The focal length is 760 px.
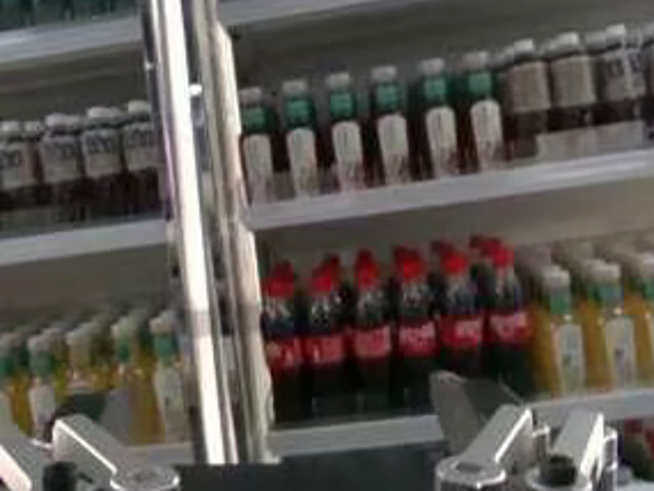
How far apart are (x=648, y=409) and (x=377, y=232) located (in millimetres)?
589

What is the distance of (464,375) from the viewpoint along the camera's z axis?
1.19 meters

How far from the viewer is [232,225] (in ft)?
3.89

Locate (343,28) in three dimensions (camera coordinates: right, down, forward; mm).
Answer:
(27, -395, 1388)

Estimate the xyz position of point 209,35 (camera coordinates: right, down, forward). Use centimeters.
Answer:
(-18.6, -33.1, 118.4)

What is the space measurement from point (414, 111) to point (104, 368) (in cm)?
65.4

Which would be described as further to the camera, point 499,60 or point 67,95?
point 67,95

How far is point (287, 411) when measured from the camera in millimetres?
1209

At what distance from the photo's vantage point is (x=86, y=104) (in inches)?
58.52

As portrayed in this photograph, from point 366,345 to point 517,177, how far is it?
0.34 meters

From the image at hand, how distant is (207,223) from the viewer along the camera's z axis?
111.0 centimetres

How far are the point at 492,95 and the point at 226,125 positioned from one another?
1.400ft

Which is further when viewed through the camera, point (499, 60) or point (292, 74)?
point (292, 74)

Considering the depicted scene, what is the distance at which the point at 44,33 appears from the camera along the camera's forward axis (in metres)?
1.23

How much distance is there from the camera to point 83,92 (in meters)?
1.48

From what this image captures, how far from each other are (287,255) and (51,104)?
1.863 feet

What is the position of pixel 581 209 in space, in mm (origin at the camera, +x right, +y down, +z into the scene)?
(493, -70, 1529)

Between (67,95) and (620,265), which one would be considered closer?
(620,265)

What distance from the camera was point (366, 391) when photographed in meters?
1.21

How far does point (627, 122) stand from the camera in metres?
1.21

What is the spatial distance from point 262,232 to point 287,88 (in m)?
0.37
